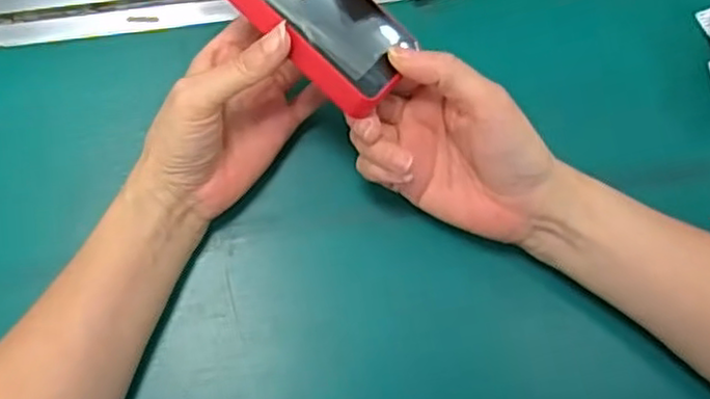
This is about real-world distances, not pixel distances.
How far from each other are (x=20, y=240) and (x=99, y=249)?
0.332 feet

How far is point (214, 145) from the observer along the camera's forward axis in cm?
35.9

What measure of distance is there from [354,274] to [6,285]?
0.687 feet

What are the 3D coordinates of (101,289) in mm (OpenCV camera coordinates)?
(-126, 44, 346)

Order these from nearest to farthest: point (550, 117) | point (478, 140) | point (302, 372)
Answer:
point (478, 140), point (302, 372), point (550, 117)

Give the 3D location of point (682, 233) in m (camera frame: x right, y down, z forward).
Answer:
(0.155, 0.015, 0.368)

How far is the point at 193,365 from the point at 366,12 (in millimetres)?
208

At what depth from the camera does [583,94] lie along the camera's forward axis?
1.451 feet

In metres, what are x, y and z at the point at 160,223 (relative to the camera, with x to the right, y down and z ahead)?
(-0.101, 0.012, 0.362)

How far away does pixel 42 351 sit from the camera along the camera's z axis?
33.1cm

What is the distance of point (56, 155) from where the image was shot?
1.404 ft

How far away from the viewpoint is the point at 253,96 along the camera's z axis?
39.0cm

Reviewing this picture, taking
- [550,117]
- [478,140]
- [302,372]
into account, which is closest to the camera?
[478,140]

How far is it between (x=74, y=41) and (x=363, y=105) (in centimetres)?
21.4

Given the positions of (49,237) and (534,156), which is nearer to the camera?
(534,156)

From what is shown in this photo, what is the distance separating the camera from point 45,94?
42.6 centimetres

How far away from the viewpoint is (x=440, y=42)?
1.483 ft

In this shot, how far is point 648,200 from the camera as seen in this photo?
44.2 cm

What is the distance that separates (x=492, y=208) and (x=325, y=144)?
10.2cm

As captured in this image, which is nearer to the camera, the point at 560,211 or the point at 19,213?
the point at 560,211

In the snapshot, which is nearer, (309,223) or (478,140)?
(478,140)

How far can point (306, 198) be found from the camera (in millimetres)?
412

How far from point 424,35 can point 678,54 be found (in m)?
0.156
